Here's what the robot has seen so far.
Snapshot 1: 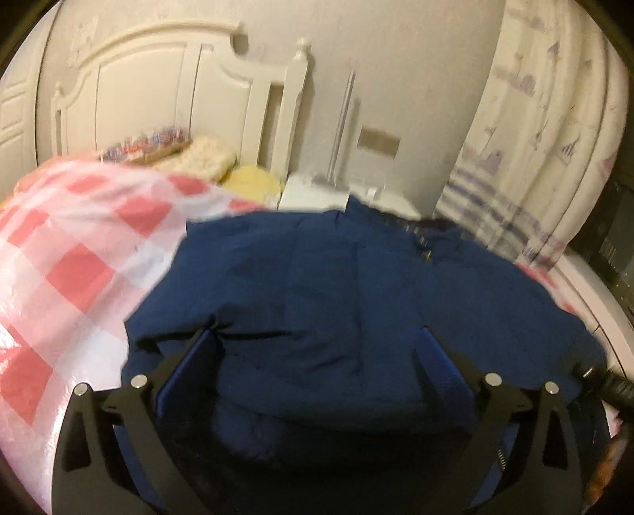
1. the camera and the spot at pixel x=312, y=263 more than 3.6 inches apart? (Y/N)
Y
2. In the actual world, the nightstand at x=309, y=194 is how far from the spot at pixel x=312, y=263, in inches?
26.8 inches
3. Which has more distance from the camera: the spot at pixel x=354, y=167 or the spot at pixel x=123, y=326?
the spot at pixel x=354, y=167
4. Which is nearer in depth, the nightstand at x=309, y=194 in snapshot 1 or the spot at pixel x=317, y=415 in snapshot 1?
the spot at pixel x=317, y=415 in snapshot 1
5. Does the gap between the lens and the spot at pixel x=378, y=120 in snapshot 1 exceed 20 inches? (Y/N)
Y
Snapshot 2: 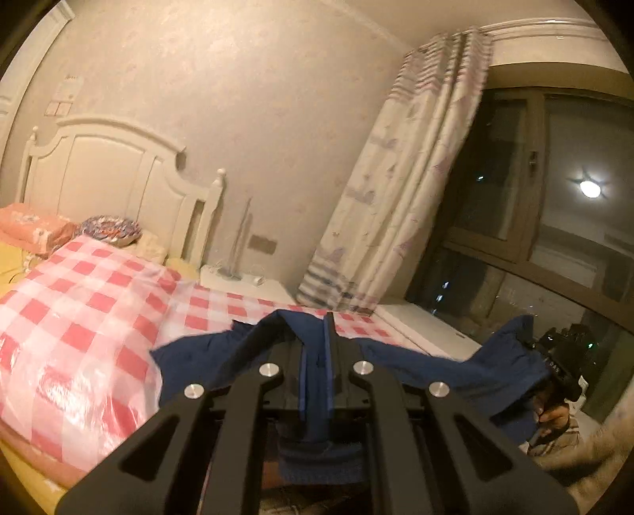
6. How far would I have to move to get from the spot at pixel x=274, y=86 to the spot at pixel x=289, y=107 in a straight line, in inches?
6.8 inches
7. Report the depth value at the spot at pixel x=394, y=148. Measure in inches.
50.4 inches
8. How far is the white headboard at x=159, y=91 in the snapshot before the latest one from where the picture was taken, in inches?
27.5 inches
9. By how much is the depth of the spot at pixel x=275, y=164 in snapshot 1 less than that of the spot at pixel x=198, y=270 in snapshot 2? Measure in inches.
13.9 inches
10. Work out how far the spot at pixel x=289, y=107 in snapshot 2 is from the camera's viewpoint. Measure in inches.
51.7 inches
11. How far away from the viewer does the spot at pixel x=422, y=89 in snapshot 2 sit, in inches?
45.1 inches
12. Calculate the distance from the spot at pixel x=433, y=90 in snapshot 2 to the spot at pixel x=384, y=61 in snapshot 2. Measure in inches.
27.7 inches
